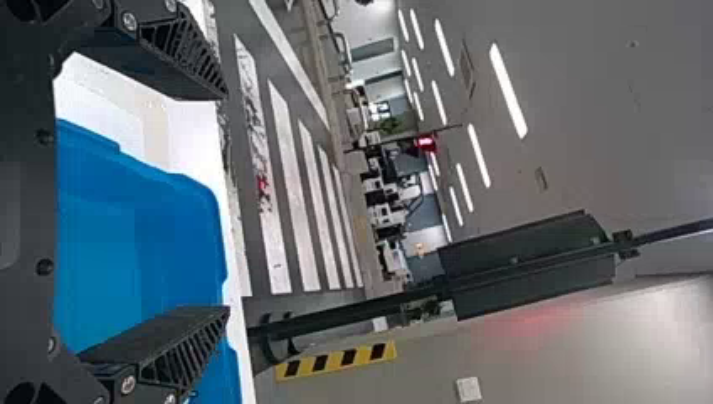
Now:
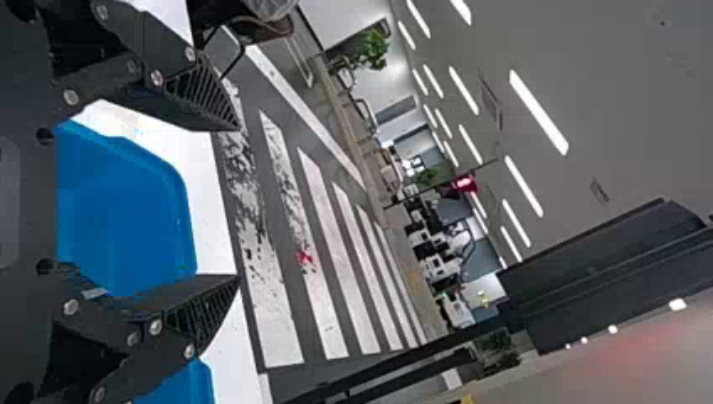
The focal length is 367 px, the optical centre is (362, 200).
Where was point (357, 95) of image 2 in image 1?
[337, 28]
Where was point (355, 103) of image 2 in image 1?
[333, 36]
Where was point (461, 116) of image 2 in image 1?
[436, 73]
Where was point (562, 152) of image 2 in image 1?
[520, 135]
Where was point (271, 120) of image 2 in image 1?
[245, 47]
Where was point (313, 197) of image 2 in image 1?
[278, 136]
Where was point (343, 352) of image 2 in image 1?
[287, 288]
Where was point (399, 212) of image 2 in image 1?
[358, 158]
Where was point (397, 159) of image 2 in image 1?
[365, 101]
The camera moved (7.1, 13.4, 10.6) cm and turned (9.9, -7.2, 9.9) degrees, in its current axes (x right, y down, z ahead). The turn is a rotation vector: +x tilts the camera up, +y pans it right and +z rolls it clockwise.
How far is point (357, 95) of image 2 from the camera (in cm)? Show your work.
Match in image 1: (337, 28)
Lens distortion: small
With the camera's turn undone = (337, 28) rotated by (-9.9, 7.2, -9.9) degrees = (361, 103)
Shift in y = 103 − 95 = 8 px, too small to triangulate
Depth ≈ 750.3 cm
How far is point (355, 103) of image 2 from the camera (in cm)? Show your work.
Match in image 1: (333, 36)
Lens distortion: small
With the camera's turn undone = (333, 36) rotated by (-9.9, 7.2, -9.9) degrees = (359, 111)
Shift in y = 111 − 103 = 8 px, too small to triangulate
Depth ≈ 746.4 cm
